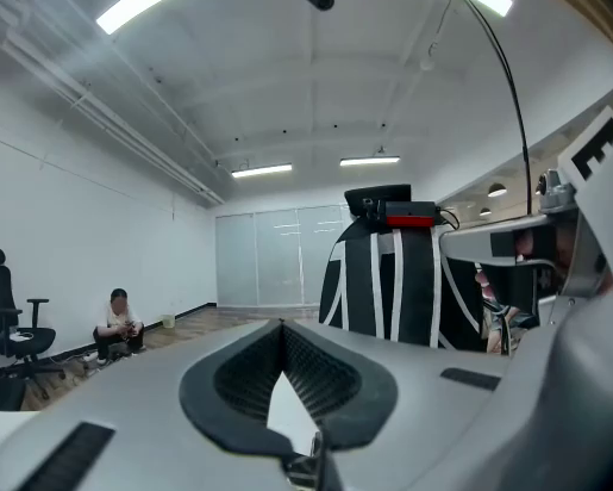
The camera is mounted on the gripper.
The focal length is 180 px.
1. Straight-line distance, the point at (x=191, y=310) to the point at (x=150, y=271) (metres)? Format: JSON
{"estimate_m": 1.46}
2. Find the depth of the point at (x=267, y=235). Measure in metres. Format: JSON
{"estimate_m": 4.57}
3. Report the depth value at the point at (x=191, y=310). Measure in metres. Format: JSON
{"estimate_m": 3.44}
